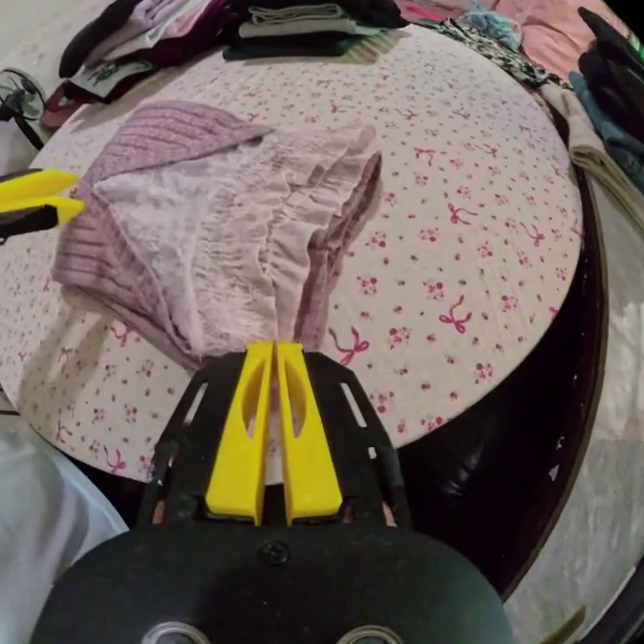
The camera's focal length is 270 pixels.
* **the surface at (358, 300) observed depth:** 7.9 in
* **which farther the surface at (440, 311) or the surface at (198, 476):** the surface at (440, 311)
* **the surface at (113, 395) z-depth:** 7.2 in
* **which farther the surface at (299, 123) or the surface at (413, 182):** the surface at (299, 123)
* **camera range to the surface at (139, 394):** 7.2 in
